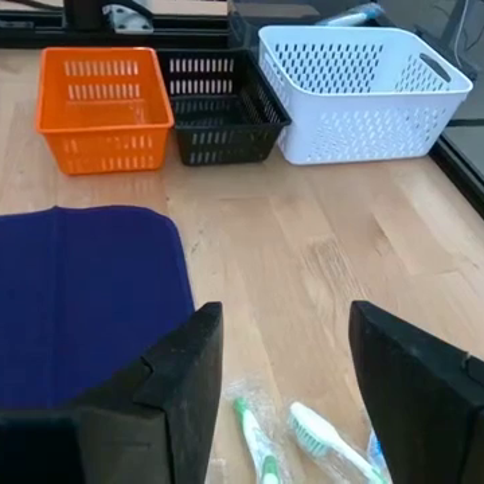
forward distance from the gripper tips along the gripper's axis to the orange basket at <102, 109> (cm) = 40
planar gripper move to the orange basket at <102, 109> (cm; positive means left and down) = +16, -3
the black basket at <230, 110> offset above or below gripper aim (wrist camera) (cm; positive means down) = -2
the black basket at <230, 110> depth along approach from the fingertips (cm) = 43
